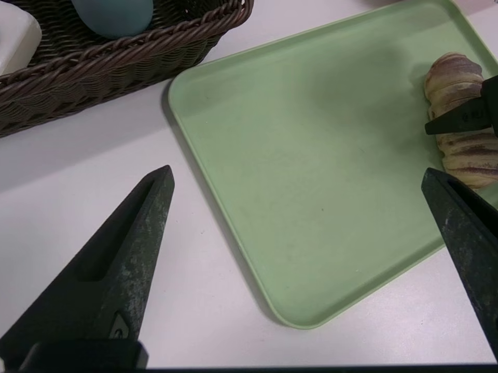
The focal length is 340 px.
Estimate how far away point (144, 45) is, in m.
0.23
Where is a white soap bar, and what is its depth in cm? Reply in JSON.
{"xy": [19, 40], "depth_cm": 27.5}
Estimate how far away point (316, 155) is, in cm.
33.6
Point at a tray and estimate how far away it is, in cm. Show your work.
Pixel: (301, 112)
Endpoints: (308, 31), (420, 260)
Span in pixels = √((420 - 308)² + (260 - 31)²) = 255 px
Actual span ≈ 27.1 cm
Depth = focal length × actual span / span in pixels = 340 × 27.1 / 255 = 36.1 cm
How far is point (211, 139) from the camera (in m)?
0.32
